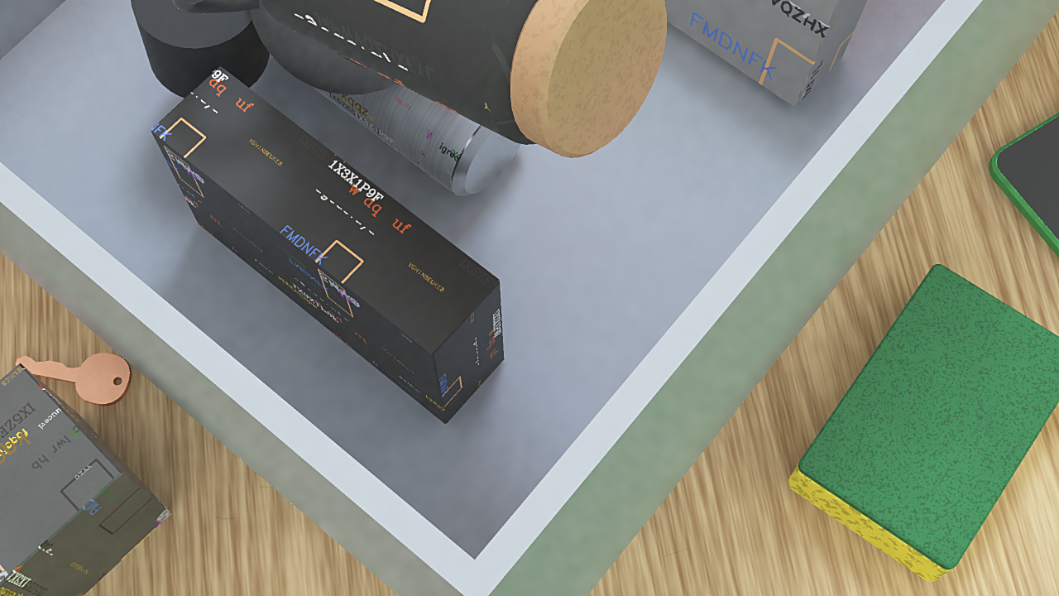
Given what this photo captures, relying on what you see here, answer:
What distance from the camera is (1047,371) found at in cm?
57.4

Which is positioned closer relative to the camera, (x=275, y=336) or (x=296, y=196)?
(x=296, y=196)

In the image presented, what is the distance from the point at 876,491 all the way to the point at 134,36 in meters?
0.418

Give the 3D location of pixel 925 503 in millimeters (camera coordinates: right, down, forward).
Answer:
(161, 84, 555)

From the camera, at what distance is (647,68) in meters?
0.440

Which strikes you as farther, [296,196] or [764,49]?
[764,49]

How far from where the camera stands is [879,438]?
56.5 centimetres

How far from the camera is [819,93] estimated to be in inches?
26.06

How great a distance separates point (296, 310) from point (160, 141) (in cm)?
10.3

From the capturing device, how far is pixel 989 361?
576 millimetres

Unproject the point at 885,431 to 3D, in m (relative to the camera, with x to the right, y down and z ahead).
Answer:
(0.148, 0.055, 0.566)

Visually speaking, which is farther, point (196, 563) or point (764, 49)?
point (764, 49)

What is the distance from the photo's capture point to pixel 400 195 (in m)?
0.647

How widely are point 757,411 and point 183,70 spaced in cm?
29.3

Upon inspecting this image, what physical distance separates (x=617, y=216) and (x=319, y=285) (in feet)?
0.498

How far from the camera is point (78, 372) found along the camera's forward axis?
619mm

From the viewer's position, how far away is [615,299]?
0.625 meters
